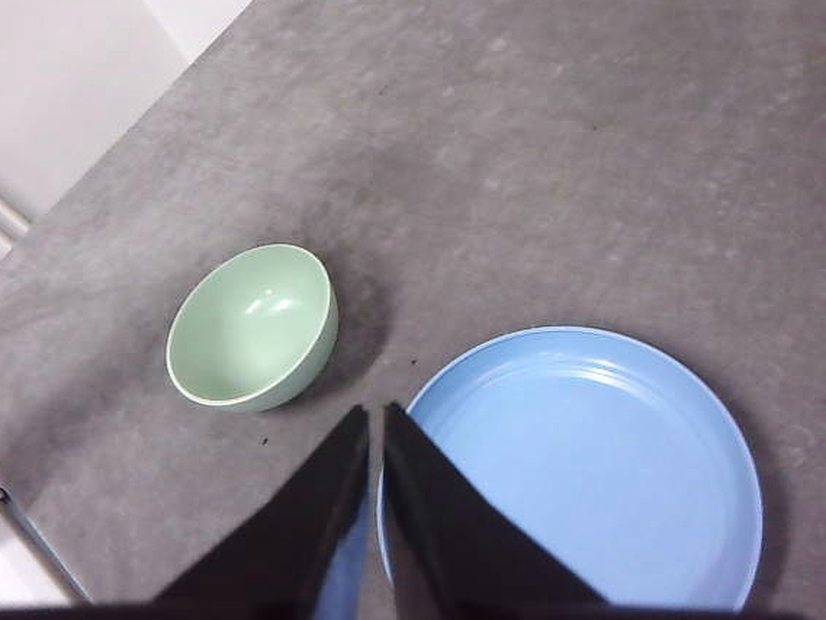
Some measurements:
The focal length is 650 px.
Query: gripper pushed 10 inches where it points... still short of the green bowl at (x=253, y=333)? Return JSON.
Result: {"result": true}
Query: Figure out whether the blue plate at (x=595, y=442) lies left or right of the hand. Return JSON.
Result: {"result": "right"}
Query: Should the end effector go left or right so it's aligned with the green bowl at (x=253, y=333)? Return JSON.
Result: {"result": "left"}
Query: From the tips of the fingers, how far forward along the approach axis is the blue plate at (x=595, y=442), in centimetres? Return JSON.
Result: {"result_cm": 21.7}
